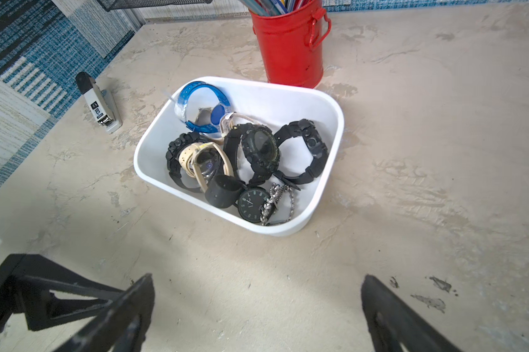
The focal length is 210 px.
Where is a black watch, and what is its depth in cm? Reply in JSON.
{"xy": [254, 136], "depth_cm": 23.4}
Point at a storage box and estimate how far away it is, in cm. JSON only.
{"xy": [279, 104], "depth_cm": 28.6}
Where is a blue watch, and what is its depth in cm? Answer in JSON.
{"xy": [222, 108], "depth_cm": 32.7}
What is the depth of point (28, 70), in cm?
50.9
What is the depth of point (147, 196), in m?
0.330
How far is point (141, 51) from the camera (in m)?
0.565
